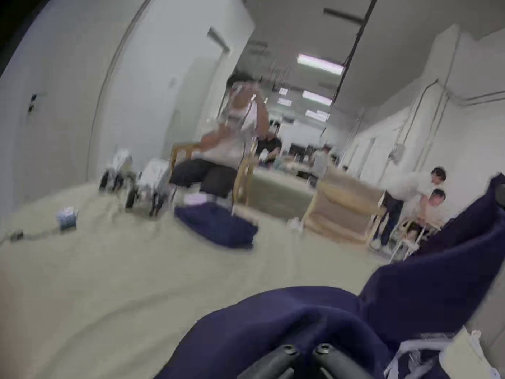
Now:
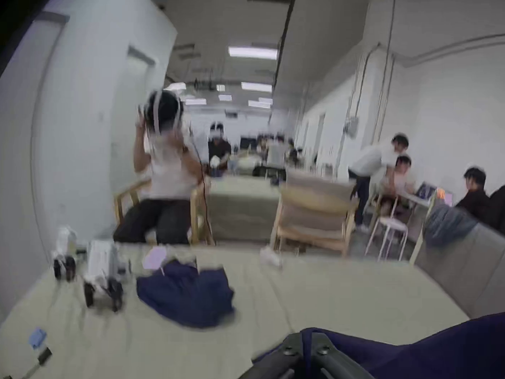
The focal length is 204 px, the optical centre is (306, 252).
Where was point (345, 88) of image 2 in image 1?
[398, 117]
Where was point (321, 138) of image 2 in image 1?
[366, 160]
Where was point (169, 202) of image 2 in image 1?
[219, 165]
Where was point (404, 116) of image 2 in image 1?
[448, 154]
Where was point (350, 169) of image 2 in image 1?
[387, 191]
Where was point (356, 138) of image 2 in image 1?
[399, 165]
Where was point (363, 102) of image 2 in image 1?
[412, 133]
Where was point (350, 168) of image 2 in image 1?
[387, 190]
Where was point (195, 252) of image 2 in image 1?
[232, 205]
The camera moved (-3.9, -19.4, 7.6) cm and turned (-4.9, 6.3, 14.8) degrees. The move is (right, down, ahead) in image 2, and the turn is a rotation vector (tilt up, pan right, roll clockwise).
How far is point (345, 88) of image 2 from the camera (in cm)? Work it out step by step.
Same point in image 1: (398, 117)
Lens distortion: too large to triangulate
Depth: about 374.8 cm
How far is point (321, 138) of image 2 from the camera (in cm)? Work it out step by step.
Same point in image 1: (366, 160)
Lens distortion: too large to triangulate
Depth: about 538.2 cm
